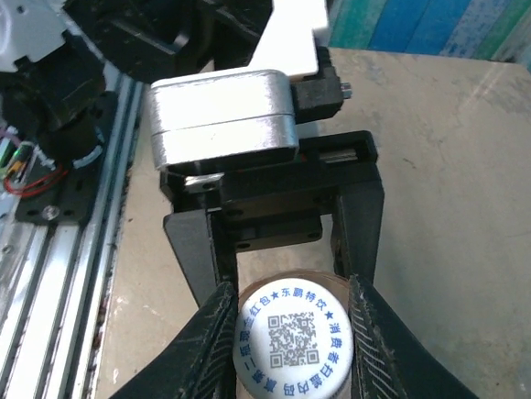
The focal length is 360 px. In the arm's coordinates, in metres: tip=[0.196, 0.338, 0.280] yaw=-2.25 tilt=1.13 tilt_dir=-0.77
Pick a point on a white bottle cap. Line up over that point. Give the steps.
White bottle cap: pixel (294, 344)
Where the gripper would land: (237, 395)
Error right in the picture ≈ -0.005 m (measured parallel to the ground, though from here the point appears right of the landing spot)
Error up in the picture ≈ -0.017 m (measured parallel to the ground, though from here the point appears above the landing spot)
Picture right, in the arm's axes = (cos(yaw), sin(yaw)) = (cos(-2.25), sin(-2.25)) = (-0.628, -0.778)
Picture up, in the arm's axes = (-sin(yaw), cos(yaw)) = (0.778, -0.628)
Move = error right · picture right + error up · picture up = -0.005 · (-0.628, -0.778) + (-0.017) · (0.778, -0.628) = (-0.010, 0.015) m
Target = tip + move = (0.196, 0.338) + (-0.010, 0.015) = (0.186, 0.353) m
Length of the move = √((-0.010)² + 0.015²) = 0.018 m
Lined up to begin with (within 0.02 m)? 0.018 < 0.02, so yes
